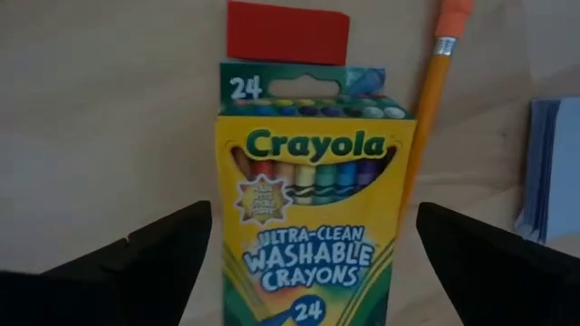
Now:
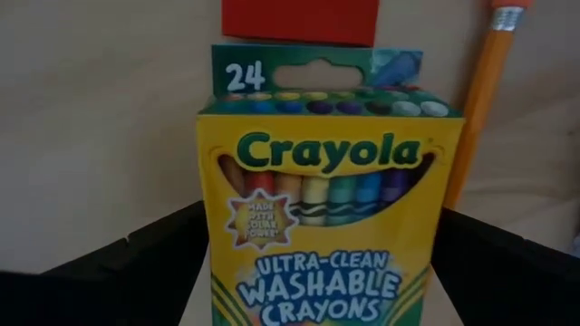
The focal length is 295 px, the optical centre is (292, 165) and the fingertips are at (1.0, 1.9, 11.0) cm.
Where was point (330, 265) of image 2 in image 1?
[317, 238]
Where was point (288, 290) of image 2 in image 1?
[284, 259]
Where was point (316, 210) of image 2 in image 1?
[305, 192]
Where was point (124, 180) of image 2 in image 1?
[140, 174]
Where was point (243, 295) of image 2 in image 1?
[247, 263]
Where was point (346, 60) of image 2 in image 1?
[327, 75]
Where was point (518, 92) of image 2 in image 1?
[459, 102]
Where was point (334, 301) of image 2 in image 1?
[321, 268]
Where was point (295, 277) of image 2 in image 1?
[290, 248]
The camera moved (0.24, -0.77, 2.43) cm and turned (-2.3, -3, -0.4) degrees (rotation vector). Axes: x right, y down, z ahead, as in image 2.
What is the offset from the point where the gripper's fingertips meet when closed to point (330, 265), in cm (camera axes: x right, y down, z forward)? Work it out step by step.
Same point in image 1: (317, 238)
Lens distortion: small
With the camera's turn undone = (317, 238) rotated by (2.3, 3, 0.4) degrees = (332, 226)
Shift in y = 226 - 265 = -39 px
Pixels from centre = 226 - 165 = 61 px
Depth = (focal length · move down - pixels from centre · move ahead) / shift = (295 · (-0.77) - 61 · 2.43) / (-39) = (-227.15 - 148.23) / (-39) = -375.38 / (-39) = 9.6 cm
Right of the camera = (x - centre x) · depth / focal length = (330 - 292) · 9.6 / 295 = 1.2 cm
Down from the camera = (y - centre y) · depth / focal length = (265 - 165) · 9.6 / 295 = 3.3 cm
From the fingertips = (right, down, depth) - fingertips = (1.2, 3.3, 9.6) - (1.0, 1.9, 11.0) = (0.2, 1.4, -1.4) cm
Would closing now pinch that exact spot? yes
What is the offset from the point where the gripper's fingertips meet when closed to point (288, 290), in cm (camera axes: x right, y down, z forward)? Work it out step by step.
Same point in image 1: (284, 259)
Lens distortion: small
With the camera's turn undone = (284, 259) rotated by (2.3, 3, 0.4) degrees = (299, 246)
Shift in y = 246 - 290 = -44 px
Pixels from centre = 246 - 165 = 81 px
Depth = (focal length · move down - pixels from centre · move ahead) / shift = (295 · (-0.77) - 81 · 2.43) / (-44) = (-227.15 - 196.83) / (-44) = -423.98 / (-44) = 9.6 cm
Right of the camera = (x - centre x) · depth / focal length = (288 - 292) · 9.6 / 295 = -0.1 cm
Down from the camera = (y - centre y) · depth / focal length = (290 - 165) · 9.6 / 295 = 4.1 cm
From the fingertips = (right, down, depth) - fingertips = (-0.1, 4.1, 9.6) - (1.0, 1.9, 11.0) = (-1.1, 2.2, -1.4) cm
Would closing now pinch that exact spot? maybe
